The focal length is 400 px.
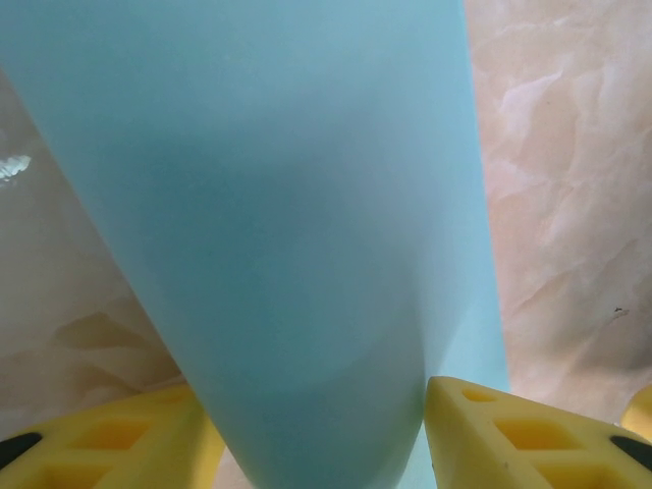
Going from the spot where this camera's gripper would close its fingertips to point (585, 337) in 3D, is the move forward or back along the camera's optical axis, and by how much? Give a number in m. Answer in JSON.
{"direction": "forward", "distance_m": 0.058}

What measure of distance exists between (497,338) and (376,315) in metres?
0.061

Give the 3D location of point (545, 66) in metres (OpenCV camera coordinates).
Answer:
(0.058, -0.046, 0.102)

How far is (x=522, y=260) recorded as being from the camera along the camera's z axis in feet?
0.398

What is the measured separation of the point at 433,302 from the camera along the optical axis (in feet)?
0.333

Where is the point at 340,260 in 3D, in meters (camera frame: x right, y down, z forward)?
(0.004, 0.002, 0.081)

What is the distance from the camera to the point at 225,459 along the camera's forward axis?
0.098 metres

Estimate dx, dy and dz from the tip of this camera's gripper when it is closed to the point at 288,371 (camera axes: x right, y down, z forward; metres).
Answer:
(-0.007, -0.010, -0.016)

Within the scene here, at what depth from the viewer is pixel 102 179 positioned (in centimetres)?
6.1

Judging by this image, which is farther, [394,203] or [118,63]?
[394,203]

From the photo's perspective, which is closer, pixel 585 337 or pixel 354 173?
pixel 354 173

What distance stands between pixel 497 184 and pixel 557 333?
7.0 centimetres

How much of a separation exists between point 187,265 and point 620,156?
13.6 cm

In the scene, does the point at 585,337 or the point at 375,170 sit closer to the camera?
the point at 375,170

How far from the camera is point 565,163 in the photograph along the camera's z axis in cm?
11.6

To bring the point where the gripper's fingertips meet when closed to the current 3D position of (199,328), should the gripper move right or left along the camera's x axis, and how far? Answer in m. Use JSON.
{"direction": "left", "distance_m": 0.022}

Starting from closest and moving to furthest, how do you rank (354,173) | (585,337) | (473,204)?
1. (354,173)
2. (473,204)
3. (585,337)

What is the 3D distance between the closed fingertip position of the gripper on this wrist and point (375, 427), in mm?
14

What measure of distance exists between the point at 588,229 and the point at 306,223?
10.7cm

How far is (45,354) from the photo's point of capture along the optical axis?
0.073m

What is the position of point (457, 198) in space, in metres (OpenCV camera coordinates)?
(0.034, -0.012, 0.099)

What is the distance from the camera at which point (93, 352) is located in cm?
7.6

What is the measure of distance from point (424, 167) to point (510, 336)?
74mm

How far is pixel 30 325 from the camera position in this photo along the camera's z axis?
7.0 centimetres

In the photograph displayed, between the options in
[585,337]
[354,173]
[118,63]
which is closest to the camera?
[118,63]

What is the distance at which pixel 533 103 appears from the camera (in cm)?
10.4
